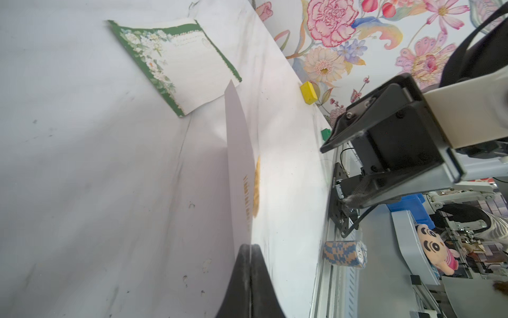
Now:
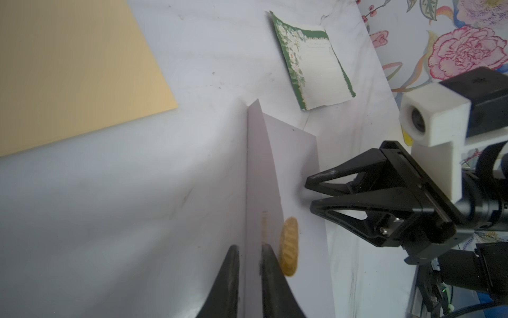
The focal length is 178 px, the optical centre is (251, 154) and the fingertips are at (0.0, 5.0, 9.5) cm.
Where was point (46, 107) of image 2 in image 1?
out of view
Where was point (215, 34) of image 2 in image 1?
[26, 73]
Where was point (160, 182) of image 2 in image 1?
out of view
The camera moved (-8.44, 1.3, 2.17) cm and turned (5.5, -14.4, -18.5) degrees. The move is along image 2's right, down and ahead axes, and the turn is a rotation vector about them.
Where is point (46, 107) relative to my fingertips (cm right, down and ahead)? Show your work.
Same point in image 1: out of view, so can't triangulate
Depth ≈ 9.2 cm
Right of the camera = (x − centre x) × depth / focal length = (46 − 251) × 9.2 / 178 = -10.6 cm
Down from the camera = (y − centre y) × depth / focal length = (107 − 154) × 9.2 / 178 = -2.4 cm
Offset = (right, down, depth) − fingertips = (-10.6, -2.4, 9.2) − (0.0, 5.0, 9.5) = (-10.6, -7.4, -0.3) cm
Between the fingers? no
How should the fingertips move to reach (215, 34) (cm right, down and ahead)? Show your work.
Same point in image 1: (26, 73)
Lens distortion: small
Corrected for the turn = (26, 73) rotated by (-5.5, 14.4, 18.5) degrees = (145, 62)
Parallax in x = 145 − 215 = -70 px
Pixels from centre = 145 − 251 = -106 px
Depth = (focal length × move right − pixels from centre × move ahead) / parallax = (178 × (-8.44) − (-106) × 2.17) / (-70) = (-1502.32 − (-230.02)) / (-70) = -1272.3 / (-70) = 18.2 cm
Right of the camera ≈ -3.7 cm
Down from the camera ≈ -11.5 cm
Offset = (right, down, depth) − fingertips = (-3.7, -11.5, 18.2) − (0.0, 5.0, 9.5) = (-3.7, -16.5, 8.7) cm
Between the fingers? no
